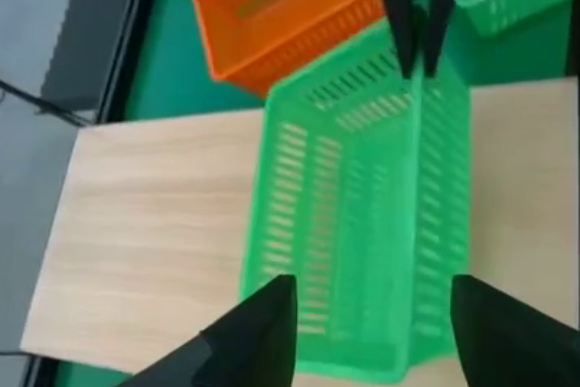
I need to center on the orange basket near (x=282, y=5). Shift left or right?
left
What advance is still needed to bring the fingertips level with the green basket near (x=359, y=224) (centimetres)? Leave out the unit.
15.0
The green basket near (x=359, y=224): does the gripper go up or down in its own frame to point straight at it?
down
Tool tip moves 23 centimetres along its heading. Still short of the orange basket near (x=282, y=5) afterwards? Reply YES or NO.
YES
